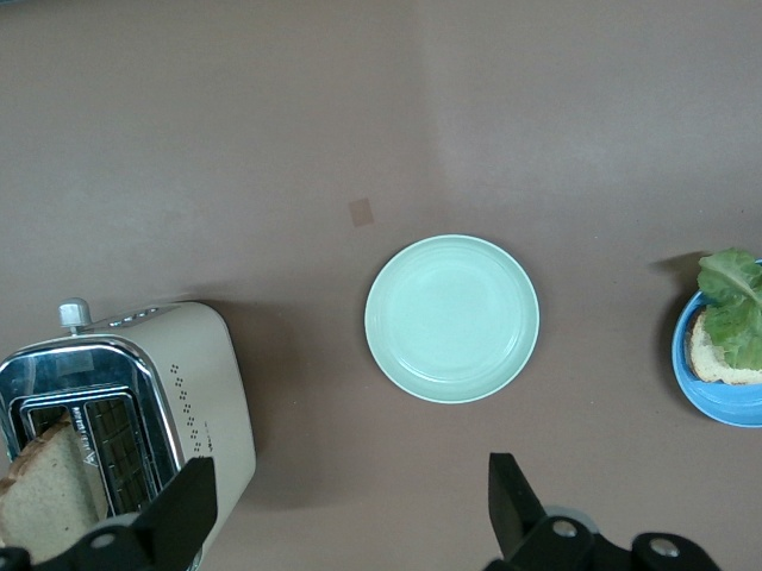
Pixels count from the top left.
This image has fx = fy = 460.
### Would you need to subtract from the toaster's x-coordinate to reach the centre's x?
no

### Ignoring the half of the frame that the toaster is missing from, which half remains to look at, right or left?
left

